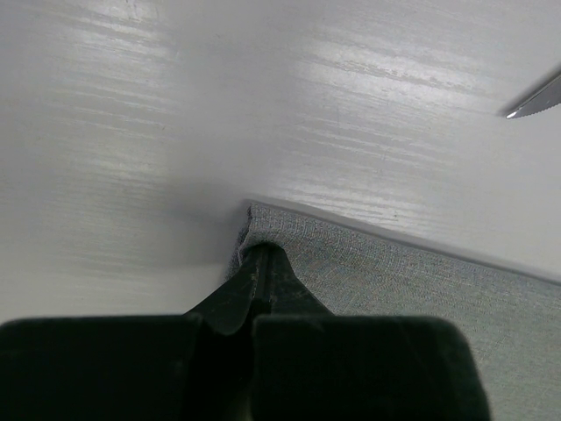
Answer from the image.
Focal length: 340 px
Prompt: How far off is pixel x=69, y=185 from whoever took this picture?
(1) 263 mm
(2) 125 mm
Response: 2

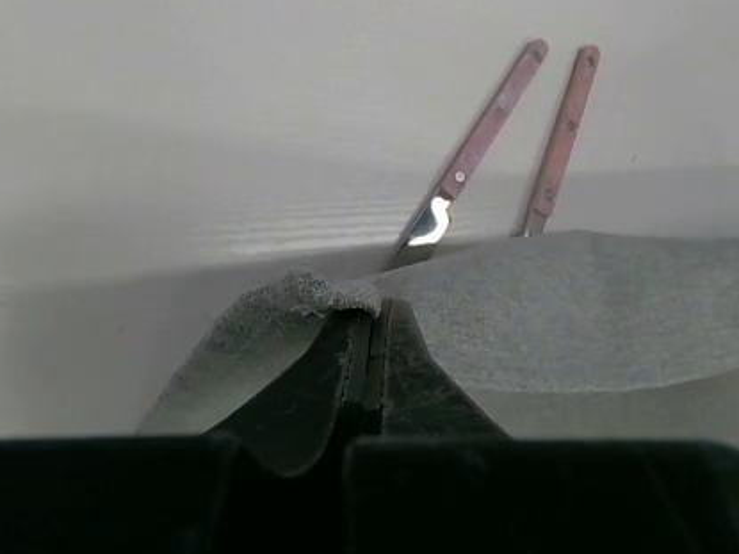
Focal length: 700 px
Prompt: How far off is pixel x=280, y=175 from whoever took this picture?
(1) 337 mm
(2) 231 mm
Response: 1

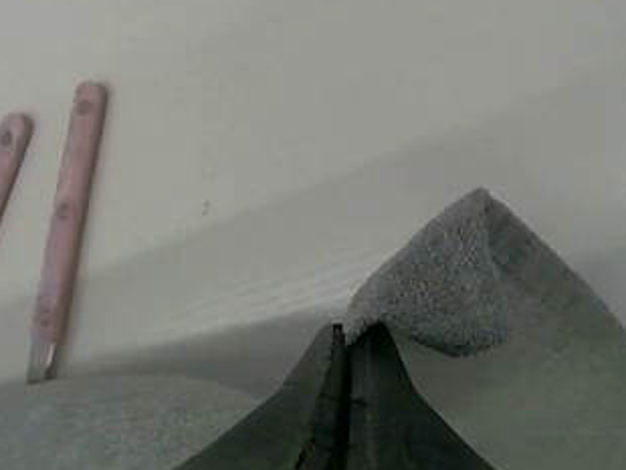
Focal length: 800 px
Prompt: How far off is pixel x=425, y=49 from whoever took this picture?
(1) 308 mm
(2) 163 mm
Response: 1

